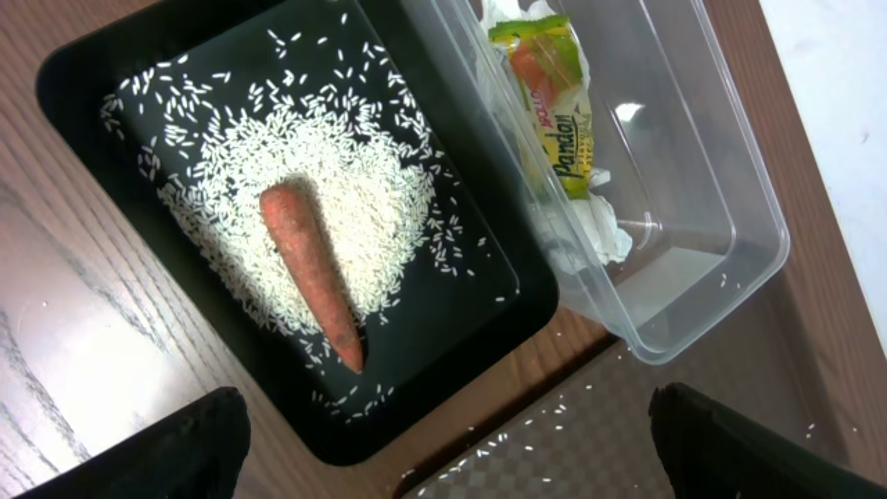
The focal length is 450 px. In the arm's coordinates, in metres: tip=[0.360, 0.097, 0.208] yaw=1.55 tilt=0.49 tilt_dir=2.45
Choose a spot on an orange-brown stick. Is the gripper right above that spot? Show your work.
Orange-brown stick: at (312, 270)
Spot straight below the gripper: (343, 276)
Gap right in the picture ≈ -0.020 m
Gap up in the picture ≈ 0.007 m
Picture right, in the arm's axes = (cos(yaw), sin(yaw)) = (cos(1.55), sin(1.55)) = (0.021, 1.000)
Picture up, in the arm's axes = (-sin(yaw), cos(yaw)) = (-1.000, 0.021)
Move = gap right × picture right + gap up × picture up = -0.020 × (0.021, 1.000) + 0.007 × (-1.000, 0.021) = (-0.007, -0.020) m
Goal = tip + move = (0.360, 0.097) + (-0.007, -0.020) = (0.353, 0.077) m
Distance to move = √((-0.007)² + (-0.020)²) = 0.021 m
Lined up (within 0.02 m)? 0.021 ≥ 0.02, so no
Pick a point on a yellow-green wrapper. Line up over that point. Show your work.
Yellow-green wrapper: at (556, 118)
Spot straight below the gripper: (343, 276)
Gap right in the picture ≈ 0.130 m
Gap up in the picture ≈ 0.104 m
Picture right, in the arm's axes = (cos(yaw), sin(yaw)) = (cos(1.55), sin(1.55)) = (0.021, 1.000)
Picture up, in the arm's axes = (-sin(yaw), cos(yaw)) = (-1.000, 0.021)
Move = gap right × picture right + gap up × picture up = 0.130 × (0.021, 1.000) + 0.104 × (-1.000, 0.021) = (-0.101, 0.132) m
Goal = tip + move = (0.360, 0.097) + (-0.101, 0.132) = (0.259, 0.229) m
Distance to move = √((-0.101)² + 0.132²) = 0.166 m
Lined up to begin with (within 0.02 m)? 0.166 ≥ 0.02, so no
